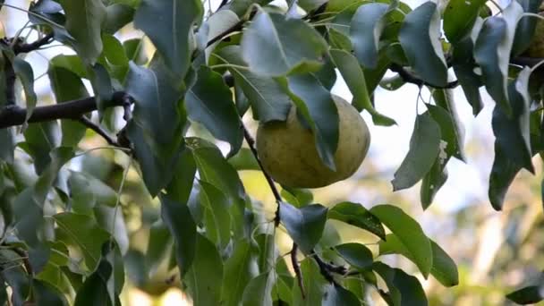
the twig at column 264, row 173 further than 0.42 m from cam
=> yes
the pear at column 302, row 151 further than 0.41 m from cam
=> yes
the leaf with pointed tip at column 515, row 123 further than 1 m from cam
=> no
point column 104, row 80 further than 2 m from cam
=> no
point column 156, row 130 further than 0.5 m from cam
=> yes
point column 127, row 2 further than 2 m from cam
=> no
